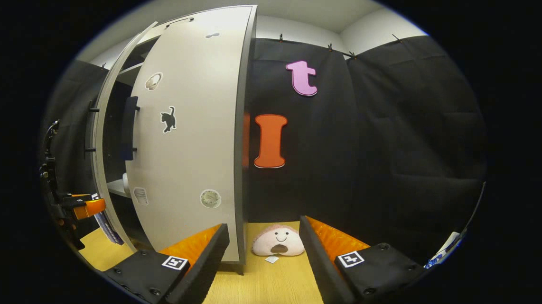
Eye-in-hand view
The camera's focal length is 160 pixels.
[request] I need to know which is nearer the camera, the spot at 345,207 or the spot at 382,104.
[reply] spot at 382,104
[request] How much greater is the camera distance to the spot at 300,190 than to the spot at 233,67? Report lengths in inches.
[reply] 21.2
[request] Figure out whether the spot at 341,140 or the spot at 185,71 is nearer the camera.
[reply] spot at 185,71
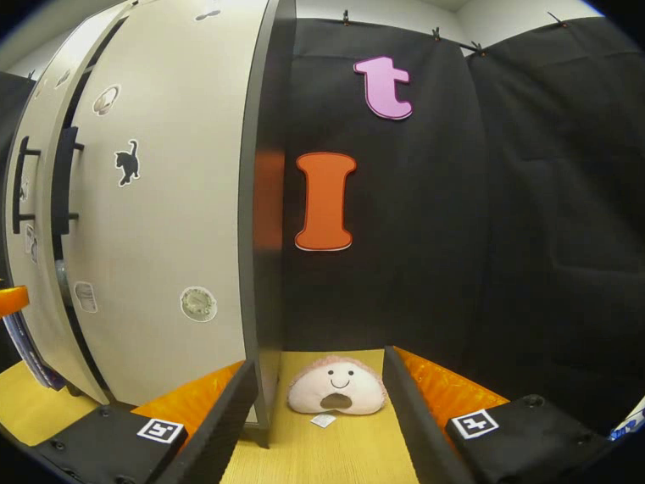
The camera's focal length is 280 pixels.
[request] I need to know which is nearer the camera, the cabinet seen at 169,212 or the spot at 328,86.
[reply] cabinet seen at 169,212
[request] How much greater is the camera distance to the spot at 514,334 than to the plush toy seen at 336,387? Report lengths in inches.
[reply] 7.5
